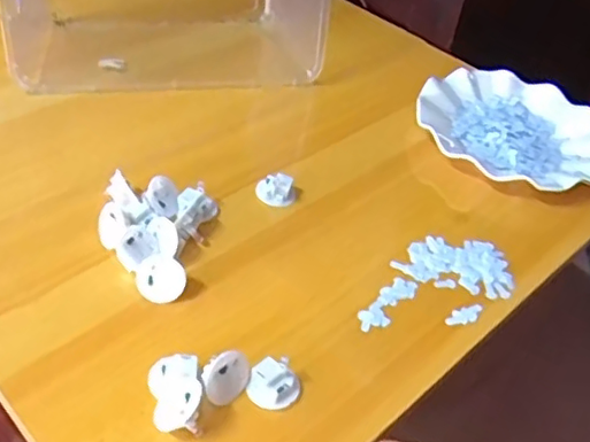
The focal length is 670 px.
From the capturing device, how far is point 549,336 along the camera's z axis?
1102 mm

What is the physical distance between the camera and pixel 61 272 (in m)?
0.468

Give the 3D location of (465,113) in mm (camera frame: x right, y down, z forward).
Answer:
(172, -110, 679)

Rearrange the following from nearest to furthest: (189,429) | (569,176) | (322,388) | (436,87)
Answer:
(189,429) → (322,388) → (569,176) → (436,87)

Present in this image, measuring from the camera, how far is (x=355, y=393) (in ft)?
1.410

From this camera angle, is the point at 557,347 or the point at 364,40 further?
the point at 557,347

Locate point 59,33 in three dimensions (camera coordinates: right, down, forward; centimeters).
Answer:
(-25.4, -20.2, 70.7)

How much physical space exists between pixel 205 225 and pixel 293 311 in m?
0.100

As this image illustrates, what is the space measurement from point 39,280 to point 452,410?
70.7cm

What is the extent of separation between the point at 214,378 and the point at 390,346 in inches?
5.03

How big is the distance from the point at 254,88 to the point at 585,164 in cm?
32.6

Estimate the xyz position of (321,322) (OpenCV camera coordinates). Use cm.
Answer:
(1.8, 7.1, 47.5)

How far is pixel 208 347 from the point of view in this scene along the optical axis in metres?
0.445

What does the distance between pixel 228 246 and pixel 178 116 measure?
192 millimetres

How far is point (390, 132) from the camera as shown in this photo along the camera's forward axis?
66.6cm

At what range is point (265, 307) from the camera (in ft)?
1.563

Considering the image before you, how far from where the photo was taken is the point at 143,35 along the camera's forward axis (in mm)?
752

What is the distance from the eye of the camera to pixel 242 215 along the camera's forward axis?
54.0 centimetres

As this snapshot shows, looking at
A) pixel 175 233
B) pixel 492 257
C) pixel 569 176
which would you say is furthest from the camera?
pixel 569 176

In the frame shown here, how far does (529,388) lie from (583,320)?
0.549 feet

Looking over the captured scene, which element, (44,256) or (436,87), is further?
(436,87)

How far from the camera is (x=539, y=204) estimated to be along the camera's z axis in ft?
1.949
